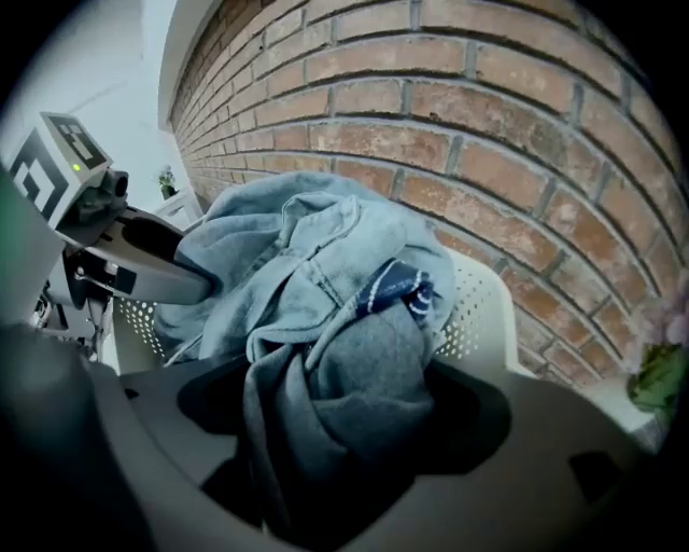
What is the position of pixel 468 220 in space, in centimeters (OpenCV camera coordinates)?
(17.0, -7.2, 17.1)

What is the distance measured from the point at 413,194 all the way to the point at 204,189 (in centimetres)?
149.9

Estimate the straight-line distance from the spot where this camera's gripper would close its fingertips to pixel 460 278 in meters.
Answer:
0.13

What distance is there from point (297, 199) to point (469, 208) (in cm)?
20.4

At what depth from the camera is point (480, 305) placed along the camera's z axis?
118 millimetres

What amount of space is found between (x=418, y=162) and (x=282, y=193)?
17.2 centimetres

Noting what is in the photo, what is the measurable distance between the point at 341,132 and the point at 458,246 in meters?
0.24

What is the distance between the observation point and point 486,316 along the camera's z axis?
111 millimetres

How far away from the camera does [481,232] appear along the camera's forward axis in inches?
6.57

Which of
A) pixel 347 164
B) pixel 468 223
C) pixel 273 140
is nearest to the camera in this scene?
pixel 468 223

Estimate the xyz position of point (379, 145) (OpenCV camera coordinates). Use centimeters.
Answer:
(5.8, -18.1, 18.6)

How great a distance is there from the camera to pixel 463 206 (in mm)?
166

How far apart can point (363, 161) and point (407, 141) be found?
7.4 cm

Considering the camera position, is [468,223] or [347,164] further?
[347,164]

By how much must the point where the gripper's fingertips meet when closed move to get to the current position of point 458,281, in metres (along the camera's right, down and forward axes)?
(0.120, -0.047, 0.026)

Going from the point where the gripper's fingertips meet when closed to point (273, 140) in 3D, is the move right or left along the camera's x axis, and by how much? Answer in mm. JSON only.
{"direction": "left", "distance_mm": 137}

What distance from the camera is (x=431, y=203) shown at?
192 millimetres

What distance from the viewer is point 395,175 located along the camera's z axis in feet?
0.66

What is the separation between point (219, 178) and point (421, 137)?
0.91 m

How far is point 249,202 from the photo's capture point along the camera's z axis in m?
0.15

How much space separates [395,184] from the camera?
210mm

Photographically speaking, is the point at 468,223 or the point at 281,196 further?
the point at 468,223

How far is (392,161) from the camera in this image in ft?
0.62

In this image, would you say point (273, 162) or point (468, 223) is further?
point (273, 162)

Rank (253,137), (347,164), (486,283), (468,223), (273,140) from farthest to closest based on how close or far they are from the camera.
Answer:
(253,137), (273,140), (347,164), (468,223), (486,283)

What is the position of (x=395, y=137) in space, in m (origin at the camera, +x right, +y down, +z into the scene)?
(0.075, -0.180, 0.167)
